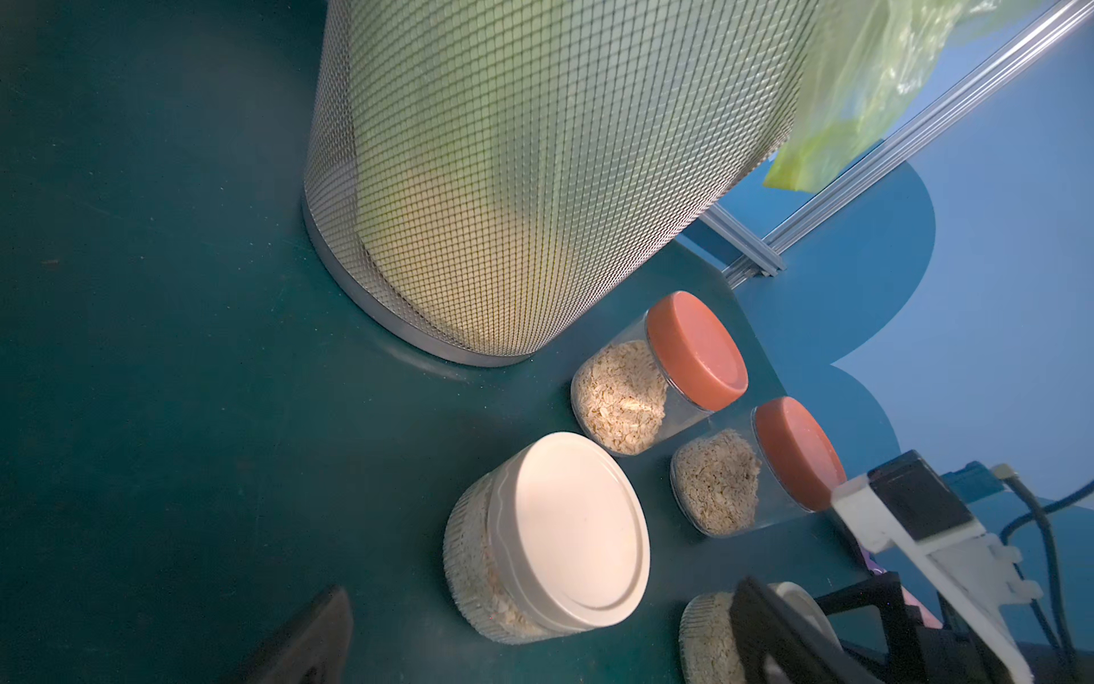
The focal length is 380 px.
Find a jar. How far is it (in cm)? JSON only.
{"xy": [545, 533], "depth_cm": 15.0}
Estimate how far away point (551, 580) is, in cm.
14.2
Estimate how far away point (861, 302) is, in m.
0.636
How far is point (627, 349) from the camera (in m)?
0.267
